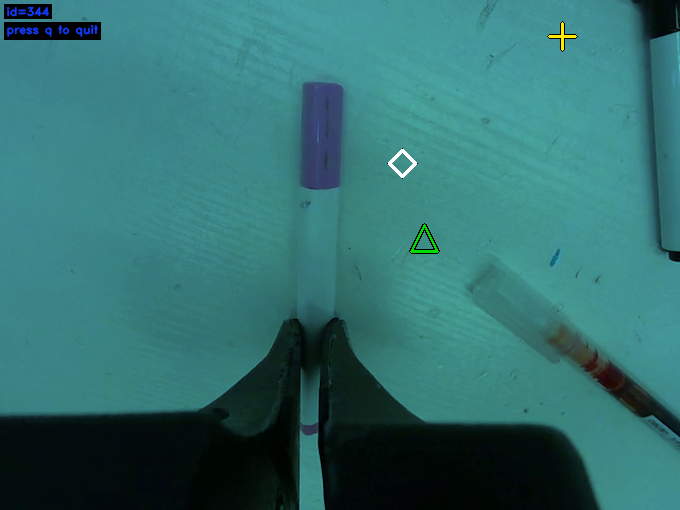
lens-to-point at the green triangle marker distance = 5.5 inches
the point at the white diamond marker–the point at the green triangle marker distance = 1.0 inches
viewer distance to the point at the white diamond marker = 5.2 inches
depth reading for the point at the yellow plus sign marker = 4.7 inches
